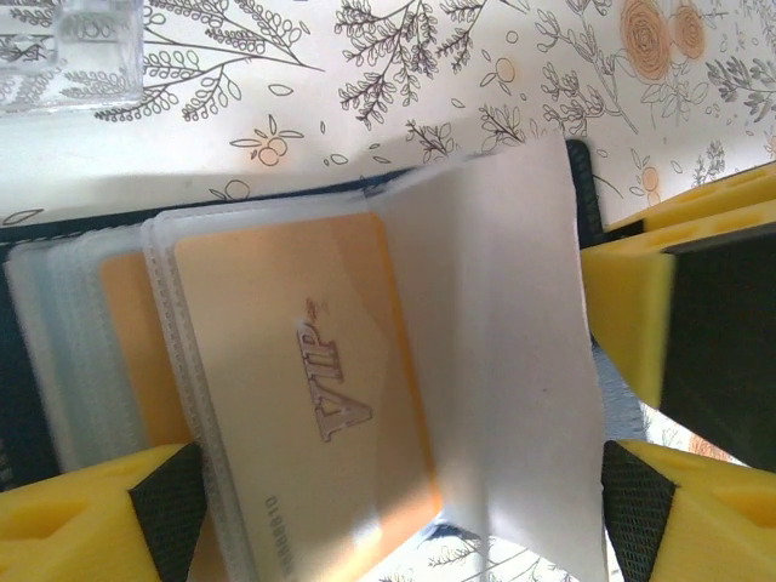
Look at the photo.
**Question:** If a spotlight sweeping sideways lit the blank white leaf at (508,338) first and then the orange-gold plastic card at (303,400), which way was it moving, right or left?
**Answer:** left

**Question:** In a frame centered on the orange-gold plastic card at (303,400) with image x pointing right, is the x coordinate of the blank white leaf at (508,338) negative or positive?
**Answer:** positive

